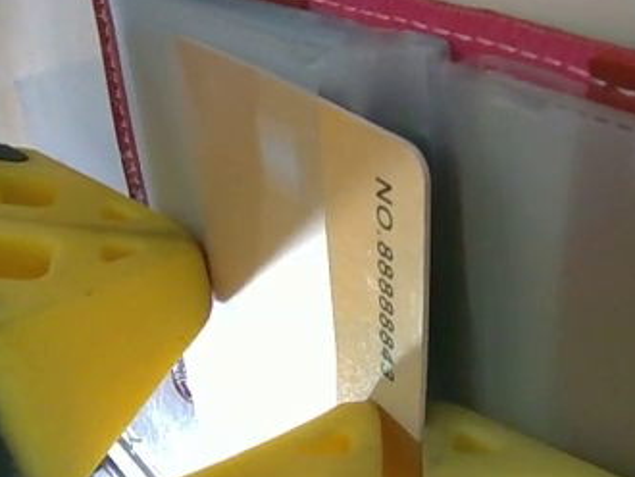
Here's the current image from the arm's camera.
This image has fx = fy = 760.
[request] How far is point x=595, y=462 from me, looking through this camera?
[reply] 81 mm
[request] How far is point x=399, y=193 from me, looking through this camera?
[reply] 75 mm
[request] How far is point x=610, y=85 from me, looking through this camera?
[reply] 63 mm
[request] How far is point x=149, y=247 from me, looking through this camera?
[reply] 120 mm
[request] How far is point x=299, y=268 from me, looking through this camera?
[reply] 100 mm
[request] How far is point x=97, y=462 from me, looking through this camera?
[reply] 117 mm
